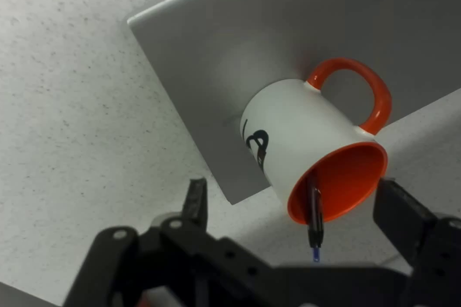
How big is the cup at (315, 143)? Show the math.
Physical span ~ 11.4 cm
Opposite edges: (265, 175), (390, 97)
Span in the image = sqrt((390 - 265)**2 + (175 - 97)**2) = 147 px
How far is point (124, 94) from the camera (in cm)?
26.0
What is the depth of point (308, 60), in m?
0.283
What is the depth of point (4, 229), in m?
0.305
